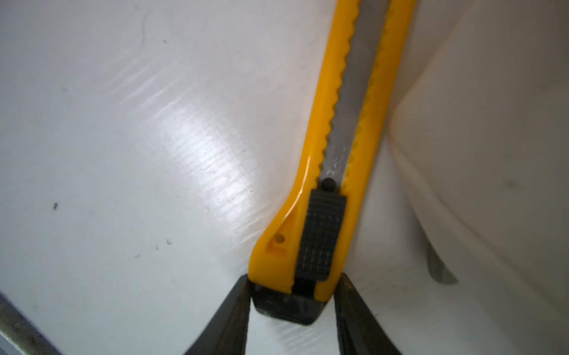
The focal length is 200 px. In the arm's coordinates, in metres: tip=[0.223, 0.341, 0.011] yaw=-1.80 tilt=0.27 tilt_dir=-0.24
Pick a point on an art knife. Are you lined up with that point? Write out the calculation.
Art knife: pixel (277, 245)
Where the gripper would land: (289, 287)
Gap right in the image ~ -0.006 m
Gap up in the image ~ 0.024 m
Image right, in the arm's axes = (cos(yaw), sin(yaw)) = (cos(-1.80), sin(-1.80)) = (-0.227, -0.974)
Image up, in the arm's axes = (-sin(yaw), cos(yaw)) = (0.974, -0.227)
Move = gap right * image right + gap up * image up = -0.006 * (-0.227, -0.974) + 0.024 * (0.974, -0.227) = (0.025, 0.000) m
New position = tip + move = (0.223, 0.341) + (0.025, 0.000) = (0.248, 0.341) m
Distance to move = sqrt(0.025**2 + 0.000**2) = 0.025 m
Lined up (within 0.02 m)? 0.025 >= 0.02, so no
